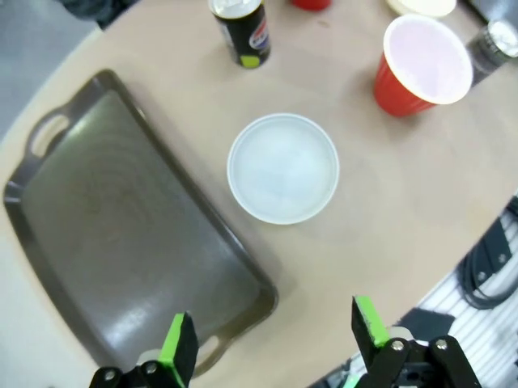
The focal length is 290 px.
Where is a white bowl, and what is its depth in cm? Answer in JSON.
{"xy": [283, 165], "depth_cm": 33.9}
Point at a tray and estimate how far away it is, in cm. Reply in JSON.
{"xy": [128, 248], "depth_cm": 32.6}
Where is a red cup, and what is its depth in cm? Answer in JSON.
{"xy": [425, 72], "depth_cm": 24.0}
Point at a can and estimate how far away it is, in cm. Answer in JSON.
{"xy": [241, 18], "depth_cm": 24.0}
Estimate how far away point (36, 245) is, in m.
0.33
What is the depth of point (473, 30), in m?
0.35
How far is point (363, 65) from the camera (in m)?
0.34
